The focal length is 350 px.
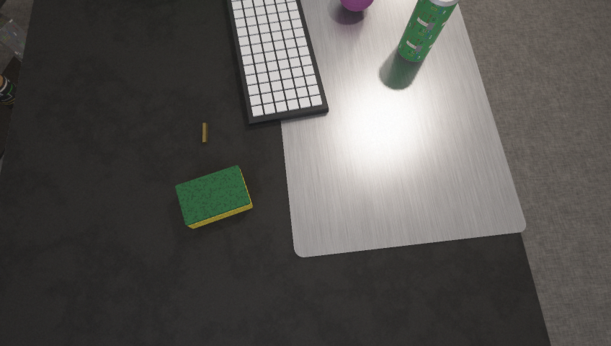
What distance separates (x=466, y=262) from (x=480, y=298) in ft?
0.167

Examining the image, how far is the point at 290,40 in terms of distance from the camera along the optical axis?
590 millimetres

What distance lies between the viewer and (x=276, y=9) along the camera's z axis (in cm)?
61.3

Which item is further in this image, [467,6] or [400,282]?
[467,6]

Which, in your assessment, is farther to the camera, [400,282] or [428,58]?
[428,58]

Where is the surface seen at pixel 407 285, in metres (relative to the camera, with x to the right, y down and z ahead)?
(0.144, 0.159, 0.492)

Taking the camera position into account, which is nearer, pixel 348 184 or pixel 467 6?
pixel 348 184

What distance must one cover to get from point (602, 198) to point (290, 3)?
127.1 cm

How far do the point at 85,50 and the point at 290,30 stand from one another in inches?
13.72

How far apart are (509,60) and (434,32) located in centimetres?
105.5

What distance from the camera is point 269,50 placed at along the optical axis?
0.582 metres

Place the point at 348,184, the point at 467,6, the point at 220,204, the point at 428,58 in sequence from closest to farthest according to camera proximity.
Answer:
1. the point at 220,204
2. the point at 348,184
3. the point at 428,58
4. the point at 467,6

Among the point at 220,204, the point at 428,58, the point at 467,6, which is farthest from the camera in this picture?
the point at 467,6

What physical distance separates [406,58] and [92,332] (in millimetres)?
626

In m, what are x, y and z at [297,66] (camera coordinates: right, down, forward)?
(-0.013, -0.176, 0.577)

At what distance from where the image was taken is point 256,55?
579 millimetres

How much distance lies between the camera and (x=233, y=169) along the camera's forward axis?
49.9cm

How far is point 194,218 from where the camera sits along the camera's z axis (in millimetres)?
476

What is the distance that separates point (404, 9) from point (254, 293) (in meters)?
0.553

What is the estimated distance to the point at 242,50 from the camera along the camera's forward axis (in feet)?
1.903

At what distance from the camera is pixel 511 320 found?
1.584 ft

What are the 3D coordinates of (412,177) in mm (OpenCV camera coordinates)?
(166, 7, 541)

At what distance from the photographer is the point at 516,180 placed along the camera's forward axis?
1215 mm
